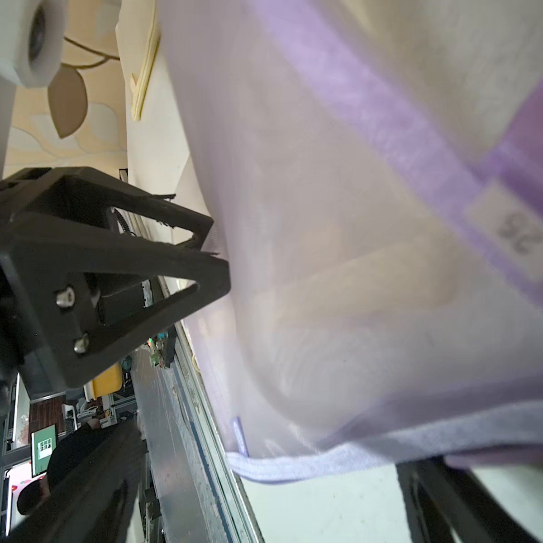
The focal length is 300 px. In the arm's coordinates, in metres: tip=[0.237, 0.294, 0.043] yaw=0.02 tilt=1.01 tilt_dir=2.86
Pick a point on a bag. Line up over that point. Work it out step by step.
Bag: at (509, 319)
Spot straight below the gripper: (341, 401)
Error right in the picture ≈ 0.045 m
Error up in the picture ≈ 0.044 m
Picture right, in the arm's axes = (cos(yaw), sin(yaw)) = (cos(0.02), sin(0.02)) = (1.000, 0.020)
Picture up, in the arm's axes = (-sin(yaw), cos(yaw)) = (-0.020, 1.000)
Move = error right · picture right + error up · picture up = 0.045 · (1.000, 0.020) + 0.044 · (-0.020, 1.000) = (0.044, 0.045) m
Target = tip + move = (0.237, 0.294) + (0.044, 0.045) = (0.281, 0.339) m
Distance to move = √(0.044² + 0.045²) = 0.063 m
Lined up before moving (within 0.02 m)? 0.063 ≥ 0.02, so no
